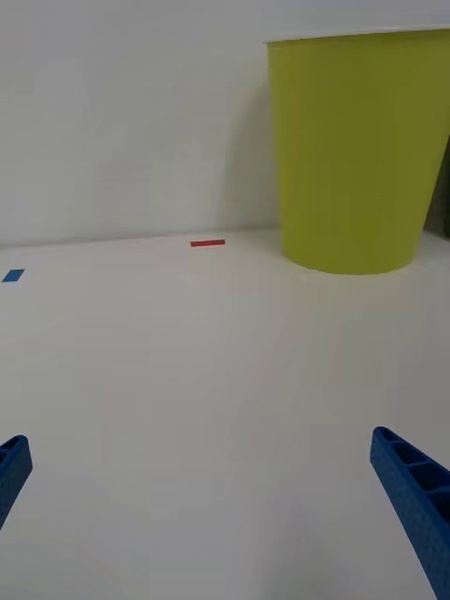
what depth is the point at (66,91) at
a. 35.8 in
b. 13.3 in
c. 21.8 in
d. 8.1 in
c.
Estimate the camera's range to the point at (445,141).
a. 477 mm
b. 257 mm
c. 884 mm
a.
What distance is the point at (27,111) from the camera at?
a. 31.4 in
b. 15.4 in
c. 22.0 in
c.
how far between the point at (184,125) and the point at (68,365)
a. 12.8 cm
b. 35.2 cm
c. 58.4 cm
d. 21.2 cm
b.
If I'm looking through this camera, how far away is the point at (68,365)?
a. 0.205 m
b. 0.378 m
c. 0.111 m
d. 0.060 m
b.
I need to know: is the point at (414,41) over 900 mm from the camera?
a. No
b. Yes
a.
